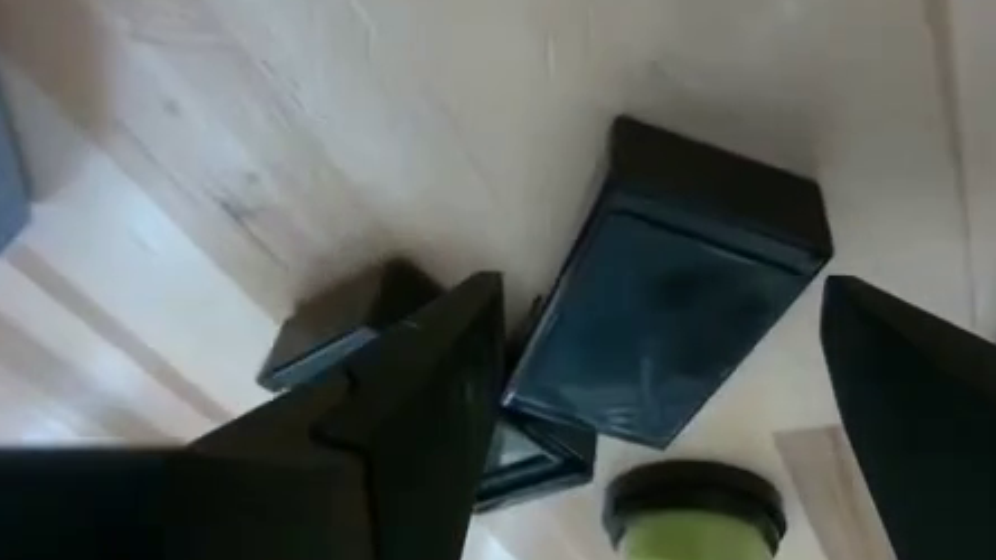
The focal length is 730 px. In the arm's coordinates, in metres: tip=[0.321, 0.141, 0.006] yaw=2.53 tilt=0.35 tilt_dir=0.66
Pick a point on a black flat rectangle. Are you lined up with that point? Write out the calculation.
Black flat rectangle: pixel (661, 312)
Where the gripper would land: (668, 307)
Offset right in the image: about -0.001 m
Offset up in the image: about 0.003 m
Image right, in the arm's axes = (cos(yaw), sin(yaw)) = (cos(2.53), sin(2.53)) = (-0.819, 0.574)
Image up, in the arm's axes = (-sin(yaw), cos(yaw)) = (-0.574, -0.819)
Move = offset right * image right + offset up * image up = -0.001 * (-0.819, 0.574) + 0.003 * (-0.574, -0.819) = (-0.001, -0.003) m
Target = tip + move = (0.321, 0.141) + (-0.001, -0.003) = (0.320, 0.138) m
Distance to move = sqrt((-0.001)^2 + (-0.003)^2) = 0.003 m
Lined up (within 0.02 m)? 0.003 < 0.02, so yes
